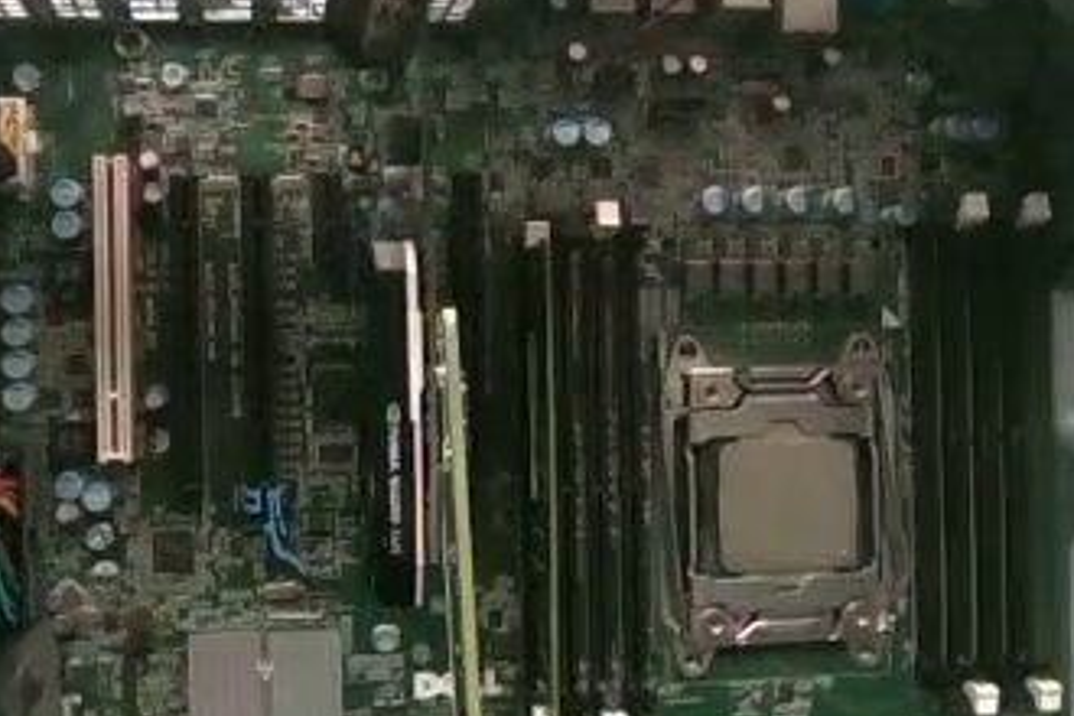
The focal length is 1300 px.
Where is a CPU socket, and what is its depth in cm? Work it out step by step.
Location: (776, 454)
Edge pixels: (776, 370), (782, 644)
Apparent size = sqrt((782 - 776)**2 + (644 - 370)**2) = 274 px
Actual size ~ 8.3 cm
Distance = focal length * actual size / apparent size = 1300 * 8.3 / 274 = 39.4 cm
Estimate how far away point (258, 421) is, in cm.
37.1
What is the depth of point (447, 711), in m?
0.38
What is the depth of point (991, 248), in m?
0.40
